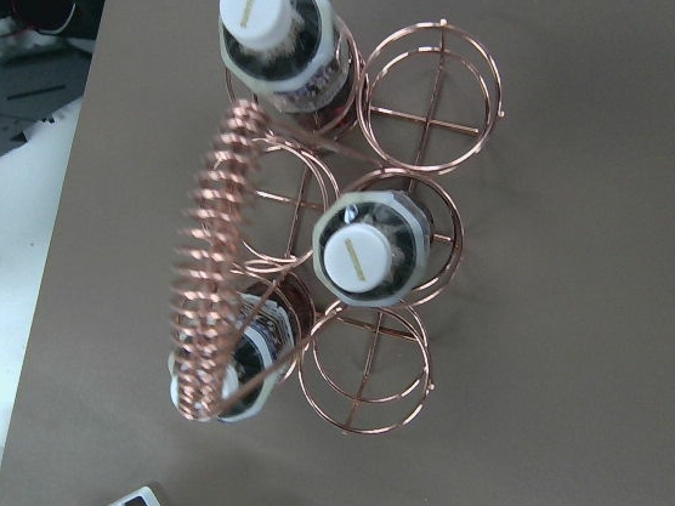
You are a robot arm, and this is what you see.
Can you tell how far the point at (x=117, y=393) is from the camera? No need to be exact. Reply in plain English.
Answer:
The point at (x=117, y=393) sits 52 cm from the camera.
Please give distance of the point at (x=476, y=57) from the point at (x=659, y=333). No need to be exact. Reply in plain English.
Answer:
Going straight from the point at (x=476, y=57) to the point at (x=659, y=333) covers 27 cm.
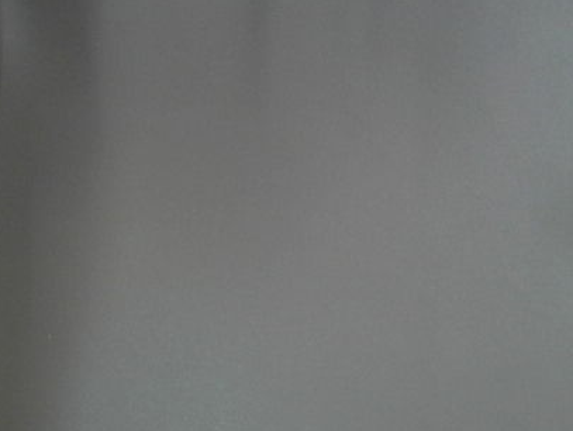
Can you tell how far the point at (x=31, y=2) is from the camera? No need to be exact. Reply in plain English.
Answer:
The point at (x=31, y=2) sits 38 cm from the camera.
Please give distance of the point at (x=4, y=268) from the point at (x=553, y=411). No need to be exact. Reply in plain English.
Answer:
Going straight from the point at (x=4, y=268) to the point at (x=553, y=411) covers 35 cm.
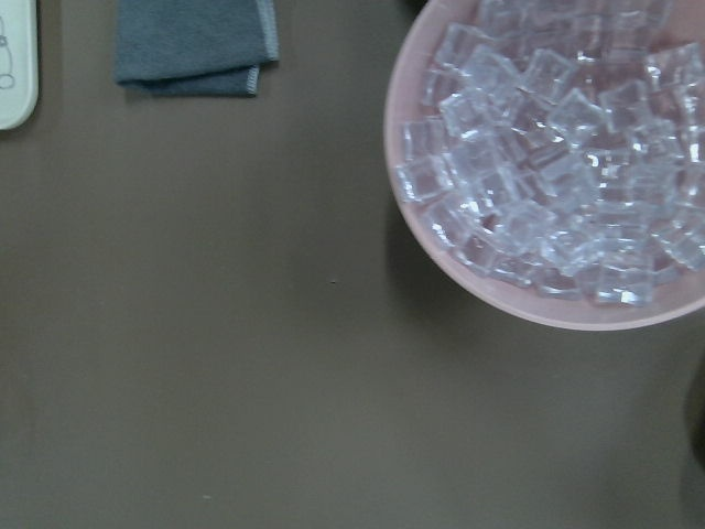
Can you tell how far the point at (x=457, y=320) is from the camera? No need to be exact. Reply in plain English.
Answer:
The point at (x=457, y=320) sits 36 cm from the camera.
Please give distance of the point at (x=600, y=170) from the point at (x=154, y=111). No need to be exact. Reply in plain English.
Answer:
Going straight from the point at (x=600, y=170) to the point at (x=154, y=111) covers 33 cm.
